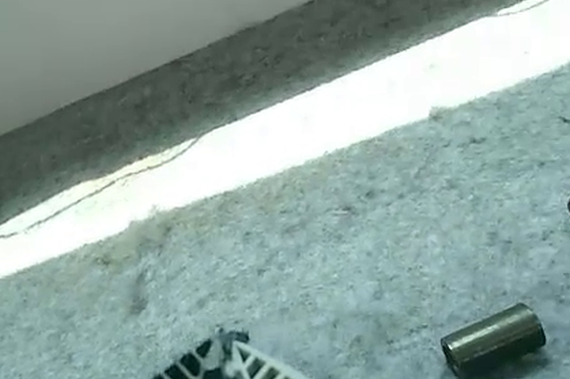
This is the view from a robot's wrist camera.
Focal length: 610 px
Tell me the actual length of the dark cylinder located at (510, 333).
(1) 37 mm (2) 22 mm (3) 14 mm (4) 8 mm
1
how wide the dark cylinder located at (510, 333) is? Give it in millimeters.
17 mm.
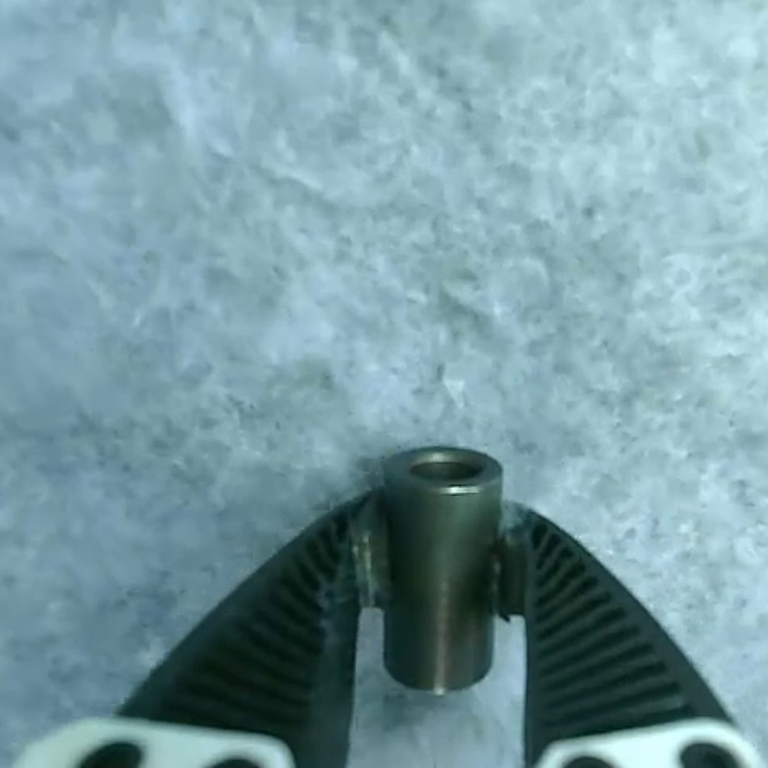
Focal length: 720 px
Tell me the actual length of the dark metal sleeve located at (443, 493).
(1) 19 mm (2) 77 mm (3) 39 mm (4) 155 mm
3
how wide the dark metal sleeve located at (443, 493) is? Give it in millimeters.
16 mm.
